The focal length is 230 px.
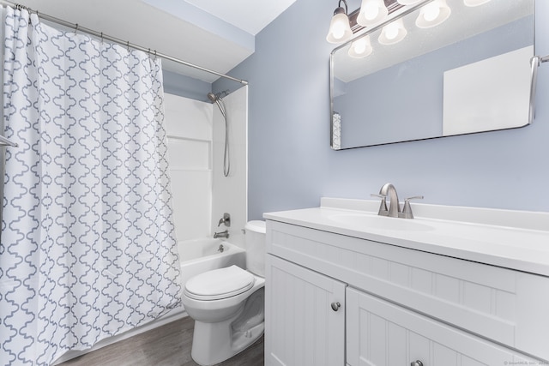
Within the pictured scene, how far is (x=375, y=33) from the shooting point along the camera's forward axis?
1.22m

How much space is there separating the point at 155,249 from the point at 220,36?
1718 mm

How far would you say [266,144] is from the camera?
6.34ft

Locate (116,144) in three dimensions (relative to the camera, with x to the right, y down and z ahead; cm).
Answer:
(-103, -25, 148)

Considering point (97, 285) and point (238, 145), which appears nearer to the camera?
point (97, 285)

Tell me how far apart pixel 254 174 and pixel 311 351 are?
4.65 ft

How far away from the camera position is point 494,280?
515mm

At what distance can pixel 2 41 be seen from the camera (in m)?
1.22

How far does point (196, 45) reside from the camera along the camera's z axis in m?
1.96

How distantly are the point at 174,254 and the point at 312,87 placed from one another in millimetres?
1554

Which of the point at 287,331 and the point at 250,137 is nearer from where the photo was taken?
the point at 287,331

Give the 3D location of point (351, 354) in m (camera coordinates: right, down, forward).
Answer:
(0.27, 0.60, 0.79)

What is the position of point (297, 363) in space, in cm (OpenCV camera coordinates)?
(10, 79, 99)

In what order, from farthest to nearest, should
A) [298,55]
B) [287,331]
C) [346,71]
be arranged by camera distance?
[298,55]
[346,71]
[287,331]

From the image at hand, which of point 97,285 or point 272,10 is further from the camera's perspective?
point 272,10

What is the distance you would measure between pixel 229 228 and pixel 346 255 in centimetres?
170

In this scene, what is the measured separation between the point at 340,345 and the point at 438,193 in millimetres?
762

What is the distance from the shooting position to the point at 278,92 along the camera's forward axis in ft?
5.93

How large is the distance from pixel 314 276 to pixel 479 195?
744mm

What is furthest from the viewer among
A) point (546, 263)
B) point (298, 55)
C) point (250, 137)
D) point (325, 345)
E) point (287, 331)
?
point (250, 137)

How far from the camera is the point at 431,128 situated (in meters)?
1.03

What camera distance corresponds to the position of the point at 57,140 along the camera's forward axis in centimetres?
130

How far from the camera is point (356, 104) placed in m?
1.32
